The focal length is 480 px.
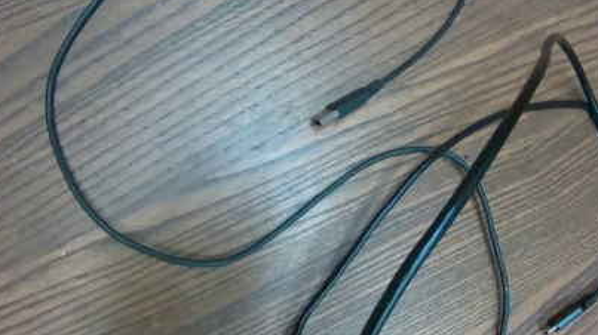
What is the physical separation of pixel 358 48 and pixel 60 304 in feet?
0.763

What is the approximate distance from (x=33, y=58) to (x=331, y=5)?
0.580ft

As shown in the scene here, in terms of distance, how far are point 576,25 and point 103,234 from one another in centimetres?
33.7

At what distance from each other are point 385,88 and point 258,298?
15.2cm

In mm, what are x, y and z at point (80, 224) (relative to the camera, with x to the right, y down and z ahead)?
(-124, 33, 278)

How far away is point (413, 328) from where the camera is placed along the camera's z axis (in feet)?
0.971

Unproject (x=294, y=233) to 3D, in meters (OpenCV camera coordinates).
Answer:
(-0.002, 0.040, 0.292)

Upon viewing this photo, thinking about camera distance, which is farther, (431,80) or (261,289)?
(431,80)

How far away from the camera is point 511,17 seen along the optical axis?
0.323m

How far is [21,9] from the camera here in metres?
0.286

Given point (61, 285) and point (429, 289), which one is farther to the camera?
point (429, 289)

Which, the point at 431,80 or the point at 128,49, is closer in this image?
the point at 128,49

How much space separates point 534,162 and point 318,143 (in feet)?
0.485

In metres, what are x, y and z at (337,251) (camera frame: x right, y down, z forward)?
(0.024, 0.052, 0.294)

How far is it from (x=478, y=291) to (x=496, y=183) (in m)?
0.072

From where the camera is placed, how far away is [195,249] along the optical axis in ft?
0.933

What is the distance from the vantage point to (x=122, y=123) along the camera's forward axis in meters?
0.286

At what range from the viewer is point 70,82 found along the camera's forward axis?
28.5 centimetres

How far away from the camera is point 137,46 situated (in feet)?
0.957

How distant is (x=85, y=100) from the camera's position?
0.285 m

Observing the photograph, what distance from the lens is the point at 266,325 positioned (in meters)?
0.285
